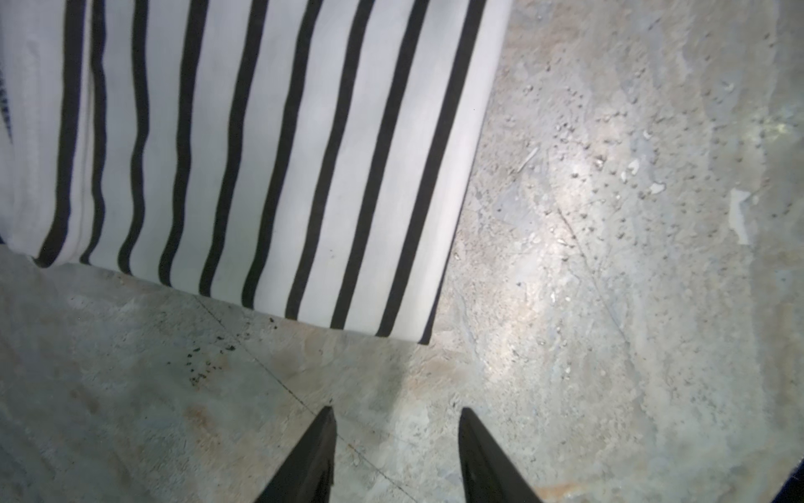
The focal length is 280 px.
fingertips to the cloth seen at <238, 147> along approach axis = 6.8cm.
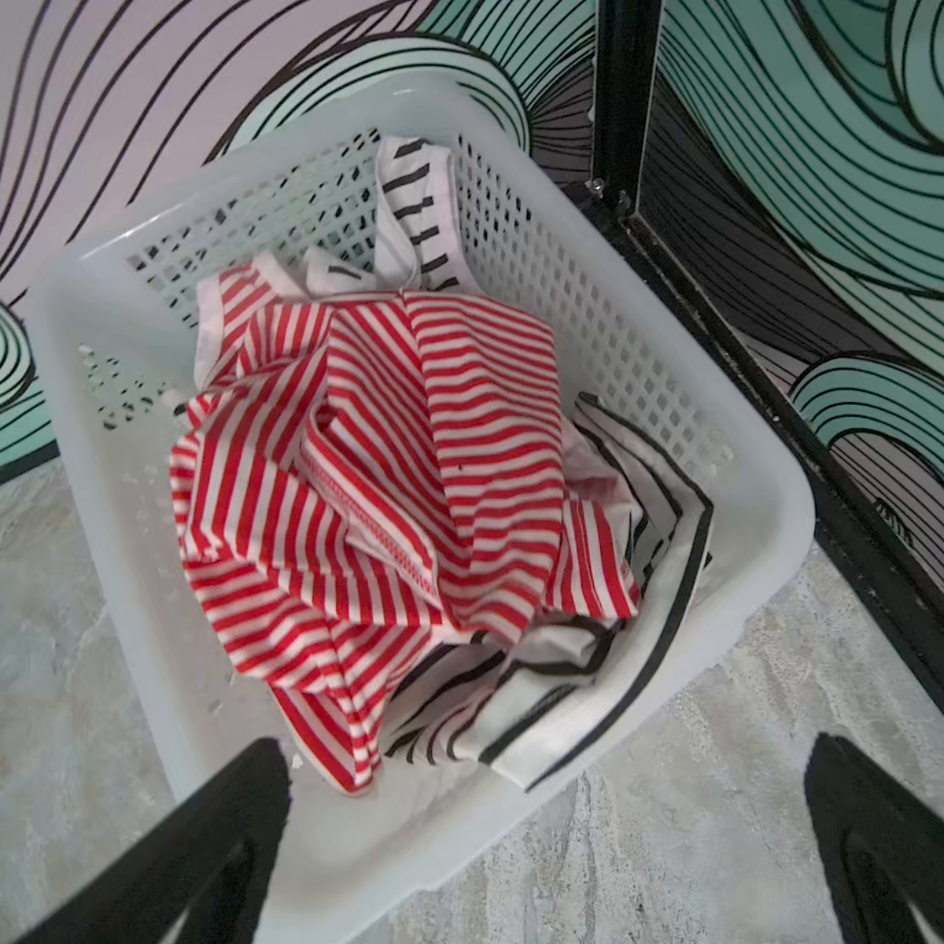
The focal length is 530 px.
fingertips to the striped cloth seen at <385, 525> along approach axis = 13.4cm.
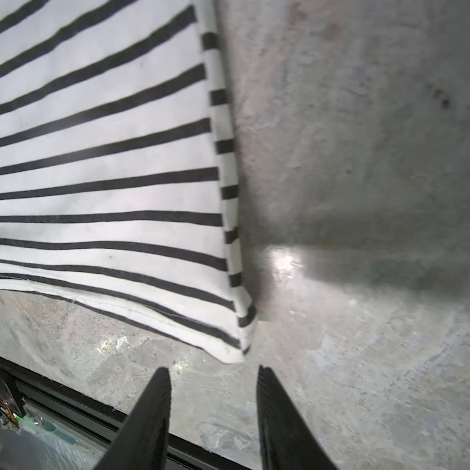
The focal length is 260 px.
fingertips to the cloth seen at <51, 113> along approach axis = 10.6cm.
